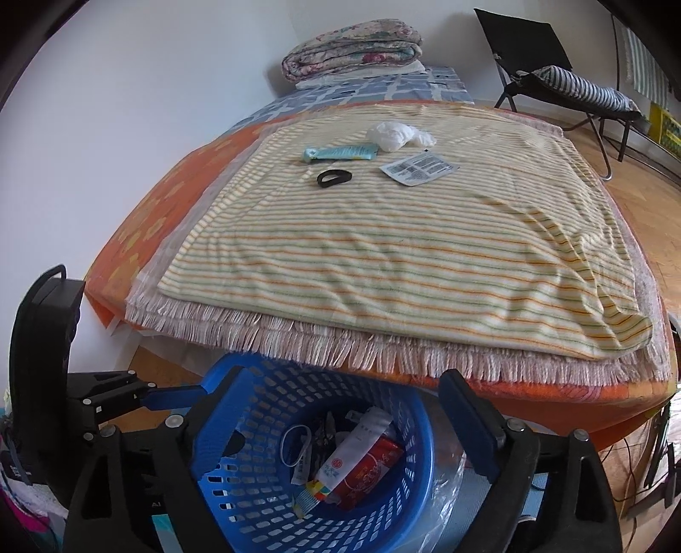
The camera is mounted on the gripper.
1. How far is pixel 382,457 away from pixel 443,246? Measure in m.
My estimate is 0.309m.
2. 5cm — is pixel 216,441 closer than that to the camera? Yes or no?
No
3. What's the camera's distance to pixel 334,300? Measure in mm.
Estimated at 196mm.
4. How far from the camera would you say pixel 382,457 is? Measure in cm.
That's 33.1cm.
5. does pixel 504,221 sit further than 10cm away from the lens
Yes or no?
Yes
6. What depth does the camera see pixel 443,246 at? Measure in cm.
The camera is 20.1cm from pixel 443,246.
